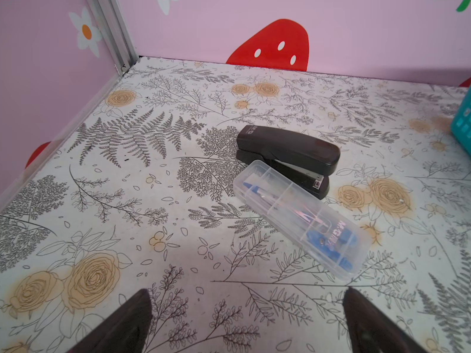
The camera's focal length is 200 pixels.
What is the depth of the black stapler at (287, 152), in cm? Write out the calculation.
Real size ≈ 9.9 cm
Edges: (241, 130), (331, 174)
Apparent size = √((331 − 241)² + (174 − 130)²) = 100 px
Distance from the camera = focal length × real size ÷ apparent size = 200 × 9.9 ÷ 100 = 19.8 cm
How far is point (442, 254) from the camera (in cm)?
17.5
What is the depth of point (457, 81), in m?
0.37
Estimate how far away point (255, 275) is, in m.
0.16
